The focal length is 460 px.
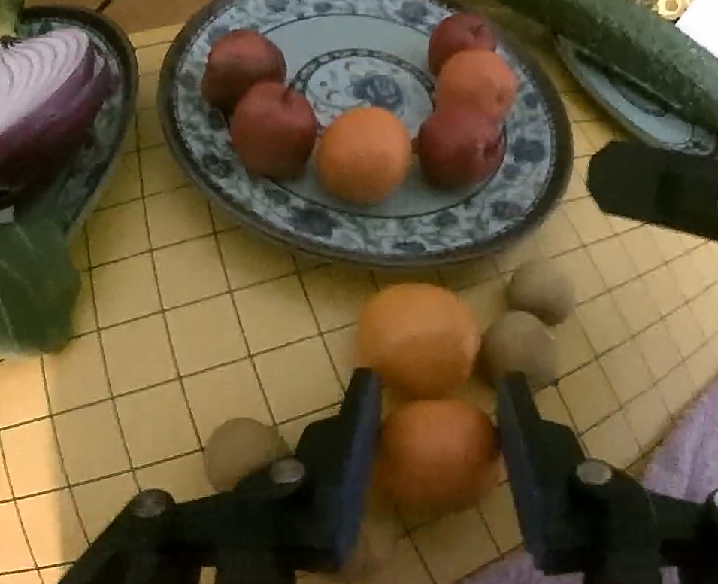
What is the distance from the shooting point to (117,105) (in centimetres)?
14.9

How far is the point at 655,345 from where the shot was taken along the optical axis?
16.9 cm

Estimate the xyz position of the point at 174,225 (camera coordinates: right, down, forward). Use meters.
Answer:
(-0.066, -0.022, 0.154)

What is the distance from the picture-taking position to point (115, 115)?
14.7 centimetres

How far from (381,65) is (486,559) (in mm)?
207

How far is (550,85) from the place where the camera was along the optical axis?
19.5cm

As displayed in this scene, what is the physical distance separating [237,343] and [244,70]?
0.09 m

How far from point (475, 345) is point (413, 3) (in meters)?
0.19

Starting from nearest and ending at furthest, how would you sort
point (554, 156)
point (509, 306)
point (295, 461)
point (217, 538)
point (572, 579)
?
point (217, 538)
point (295, 461)
point (572, 579)
point (509, 306)
point (554, 156)

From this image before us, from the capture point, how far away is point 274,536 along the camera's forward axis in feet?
0.22

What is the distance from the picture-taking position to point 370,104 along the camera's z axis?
18.5 centimetres

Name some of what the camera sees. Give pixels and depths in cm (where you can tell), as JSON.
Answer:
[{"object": "small brown fruit", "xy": [516, 349], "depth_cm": 13.3}, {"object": "yellow grid mat", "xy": [153, 323], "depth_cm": 13.9}, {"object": "fruit plate", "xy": [274, 214], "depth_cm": 14.6}, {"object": "cut red onion", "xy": [10, 113]}]

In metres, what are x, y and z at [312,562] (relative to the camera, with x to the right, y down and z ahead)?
(-0.009, 0.045, 0.068)

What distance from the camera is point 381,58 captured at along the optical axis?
0.20 m

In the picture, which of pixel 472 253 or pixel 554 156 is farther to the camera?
pixel 554 156

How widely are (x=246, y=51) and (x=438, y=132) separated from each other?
0.251 feet

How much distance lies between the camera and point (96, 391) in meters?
0.13

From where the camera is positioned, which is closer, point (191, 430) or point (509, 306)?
point (191, 430)
